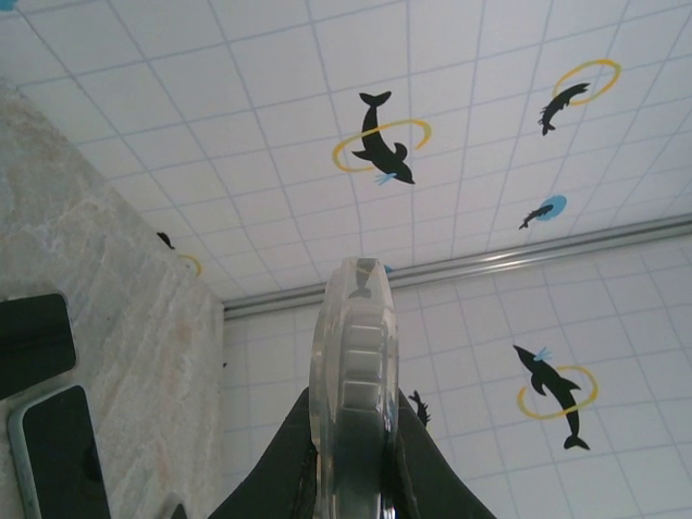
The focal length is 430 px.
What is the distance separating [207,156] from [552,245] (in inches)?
25.30

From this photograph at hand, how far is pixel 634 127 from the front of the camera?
58.5cm

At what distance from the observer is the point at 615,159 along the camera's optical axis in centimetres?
63.7

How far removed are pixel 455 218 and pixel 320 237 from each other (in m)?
0.23

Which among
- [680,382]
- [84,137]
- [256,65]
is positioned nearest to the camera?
[256,65]

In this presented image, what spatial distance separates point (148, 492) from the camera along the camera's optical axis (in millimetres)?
464

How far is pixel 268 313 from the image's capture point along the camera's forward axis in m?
0.85

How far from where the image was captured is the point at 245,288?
32.33 inches

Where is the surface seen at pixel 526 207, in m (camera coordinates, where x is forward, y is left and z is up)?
(0.713, -0.302, 0.087)

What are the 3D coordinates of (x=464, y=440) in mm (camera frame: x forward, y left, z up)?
(701, -195, -299)

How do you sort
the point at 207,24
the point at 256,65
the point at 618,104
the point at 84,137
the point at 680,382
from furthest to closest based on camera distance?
1. the point at 680,382
2. the point at 618,104
3. the point at 84,137
4. the point at 256,65
5. the point at 207,24

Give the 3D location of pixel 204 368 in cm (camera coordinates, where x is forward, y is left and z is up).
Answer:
(66.8, 22.4, -17.1)

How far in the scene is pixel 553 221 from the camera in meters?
0.76

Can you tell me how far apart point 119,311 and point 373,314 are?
0.48m

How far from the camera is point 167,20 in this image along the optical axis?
379 millimetres

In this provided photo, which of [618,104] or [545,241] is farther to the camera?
[545,241]

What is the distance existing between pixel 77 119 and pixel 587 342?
0.83 m

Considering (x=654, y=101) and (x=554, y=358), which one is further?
(x=554, y=358)

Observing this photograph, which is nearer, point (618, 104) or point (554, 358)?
point (618, 104)

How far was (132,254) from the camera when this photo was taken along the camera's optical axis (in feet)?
1.72

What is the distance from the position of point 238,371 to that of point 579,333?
0.63m

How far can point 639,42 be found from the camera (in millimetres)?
469

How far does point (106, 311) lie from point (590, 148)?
2.179 ft
